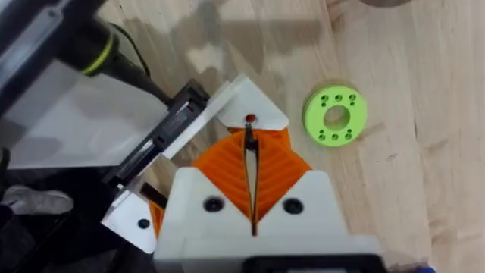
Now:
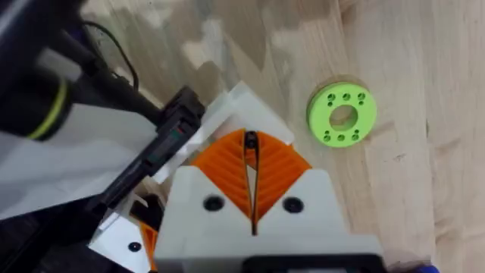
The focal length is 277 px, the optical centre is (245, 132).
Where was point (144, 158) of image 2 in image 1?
[156, 134]
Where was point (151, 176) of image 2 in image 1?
[161, 152]
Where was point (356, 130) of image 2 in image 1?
[349, 130]
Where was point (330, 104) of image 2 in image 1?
[323, 104]
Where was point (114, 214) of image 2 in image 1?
[127, 191]
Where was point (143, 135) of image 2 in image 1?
[156, 113]
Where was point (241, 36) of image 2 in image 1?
[241, 43]
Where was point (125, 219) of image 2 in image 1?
[136, 196]
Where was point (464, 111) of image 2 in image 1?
[449, 113]
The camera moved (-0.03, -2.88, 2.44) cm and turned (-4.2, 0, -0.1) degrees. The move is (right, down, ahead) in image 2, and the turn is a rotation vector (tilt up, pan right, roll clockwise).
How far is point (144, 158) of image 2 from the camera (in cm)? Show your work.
Match in image 1: (156, 134)
Lens distortion: small
Corrected for the turn = (156, 134) rotated by (4.2, 0, 0.1) degrees = (156, 114)
Parallax in y = 114 - 158 = -44 px
Pixels from centre = 114 - 132 = -18 px
Depth = (focal length * move down - pixels from centre * move ahead) / parallax = (277 * (-2.88) - (-18) * 2.44) / (-44) = (-797.76 - (-43.92)) / (-44) = -753.84 / (-44) = 17.1 cm
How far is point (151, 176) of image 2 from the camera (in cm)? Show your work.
Match in image 1: (161, 152)
Lens distortion: small
Corrected for the turn = (161, 152) rotated by (4.2, 0, 0.1) degrees = (161, 132)
Parallax in y = 132 - 176 = -44 px
Pixels from centre = 132 - 132 = 0 px
Depth = (focal length * move down - pixels from centre * move ahead) / parallax = (277 * (-2.88) - 0 * 2.44) / (-44) = (-797.76 - 0) / (-44) = -797.76 / (-44) = 18.1 cm
